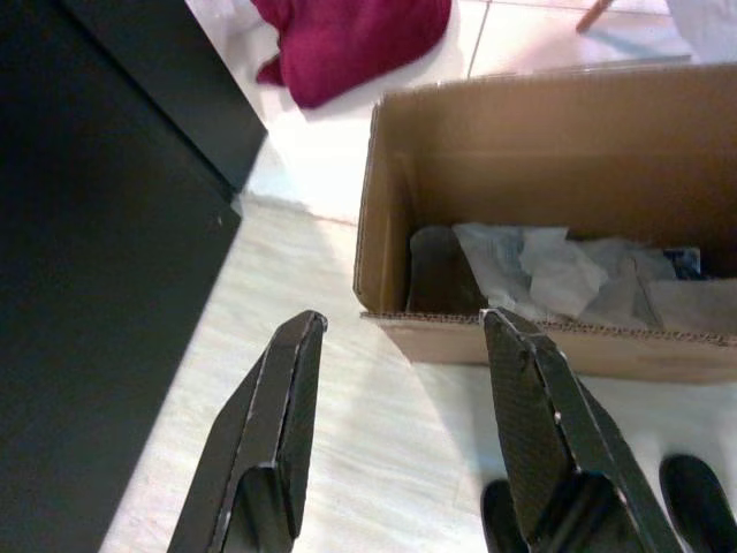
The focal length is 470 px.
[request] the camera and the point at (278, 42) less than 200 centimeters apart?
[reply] Yes.
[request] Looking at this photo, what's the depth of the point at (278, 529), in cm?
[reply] ~7.5 centimeters.
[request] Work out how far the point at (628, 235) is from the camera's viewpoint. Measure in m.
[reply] ~0.576 meters.
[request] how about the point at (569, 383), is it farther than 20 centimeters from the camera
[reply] No.
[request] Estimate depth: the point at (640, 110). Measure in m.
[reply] ~0.365 meters.
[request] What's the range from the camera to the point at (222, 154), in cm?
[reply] ~75.2 centimeters.
